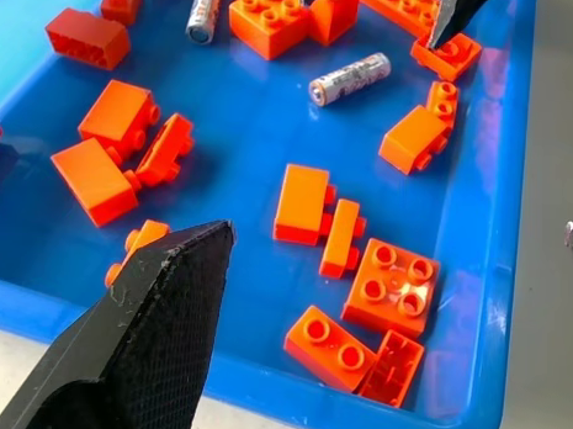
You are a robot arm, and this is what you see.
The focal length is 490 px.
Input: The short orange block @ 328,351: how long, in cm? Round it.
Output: 3
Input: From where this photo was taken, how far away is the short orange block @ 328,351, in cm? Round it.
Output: 16
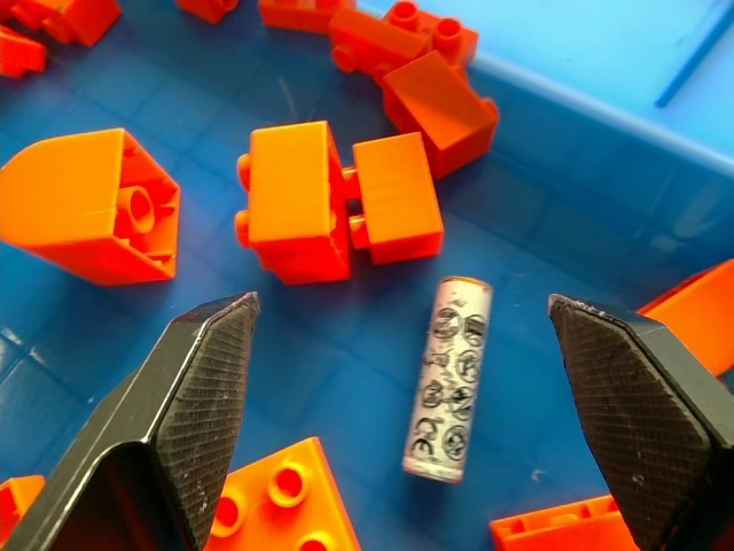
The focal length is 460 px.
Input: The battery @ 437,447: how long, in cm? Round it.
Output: 5
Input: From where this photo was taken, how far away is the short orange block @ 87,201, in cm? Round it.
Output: 12
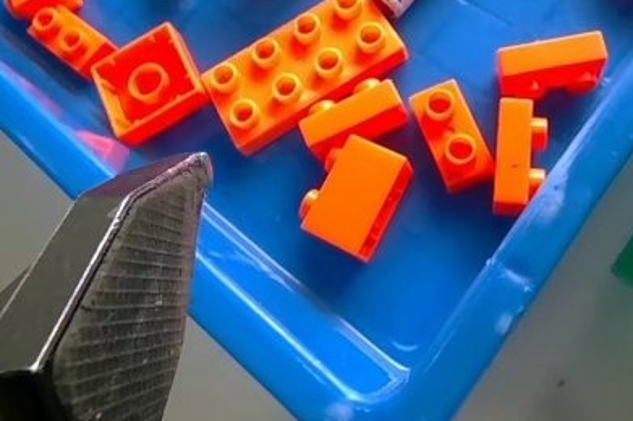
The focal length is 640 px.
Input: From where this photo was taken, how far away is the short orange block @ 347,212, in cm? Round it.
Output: 17
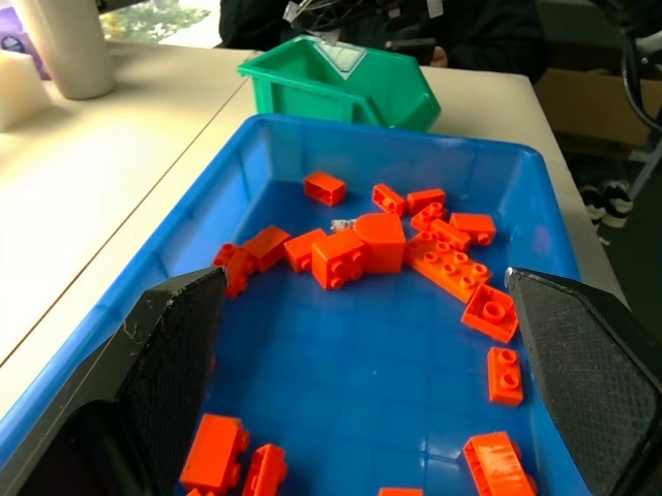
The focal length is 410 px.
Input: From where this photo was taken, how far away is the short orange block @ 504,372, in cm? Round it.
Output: 22
